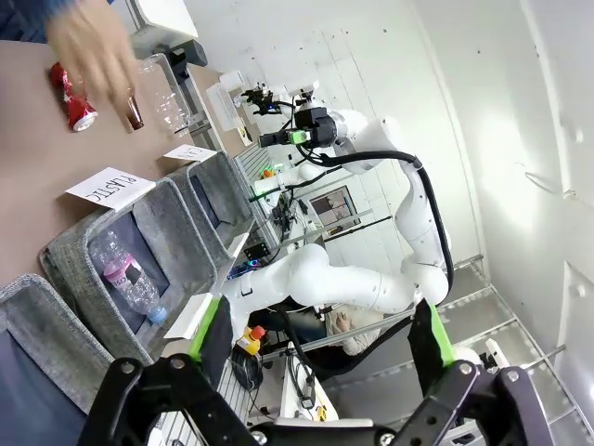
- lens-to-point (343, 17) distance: 228 cm
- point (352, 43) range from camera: 237 cm
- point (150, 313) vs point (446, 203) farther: point (446, 203)
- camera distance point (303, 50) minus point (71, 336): 211 cm
